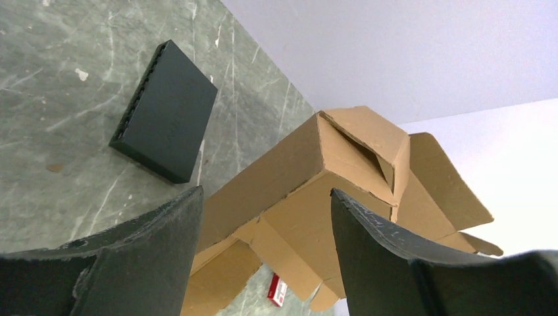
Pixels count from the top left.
[request] Does the black box at x=157, y=137 fit in 8 inches of space side to side? True or false?
[reply] true
[request] Depth estimate for the black box at x=157, y=137, please. Measure in inches. Reply in plain English.
[reply] Its depth is about 13.0 inches.
